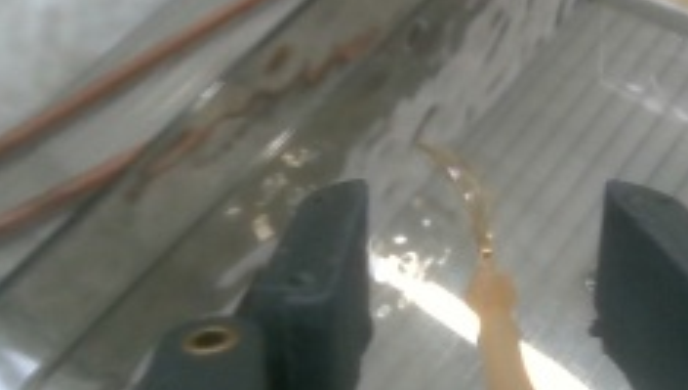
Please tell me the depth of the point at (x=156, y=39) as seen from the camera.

I'd say 12.8 inches.

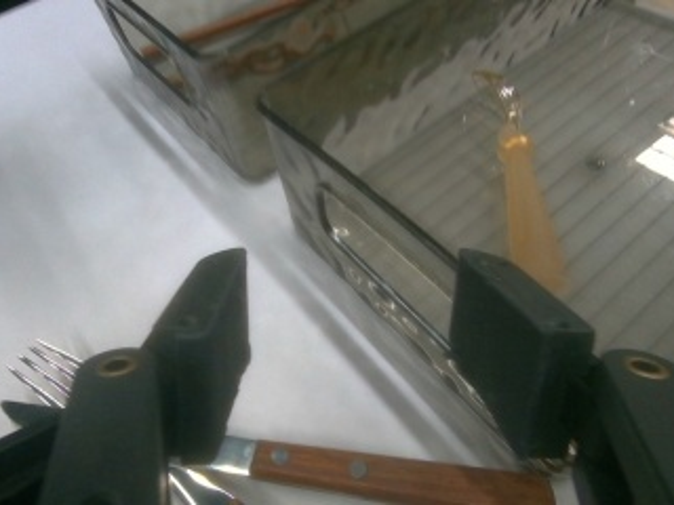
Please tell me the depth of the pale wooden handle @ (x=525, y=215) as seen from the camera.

I'd say 8.2 inches.

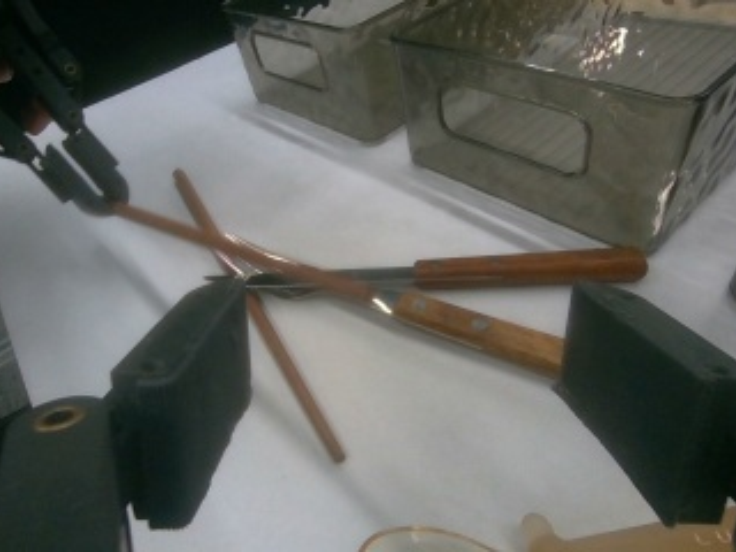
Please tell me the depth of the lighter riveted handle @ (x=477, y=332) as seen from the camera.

I'd say 7.8 inches.

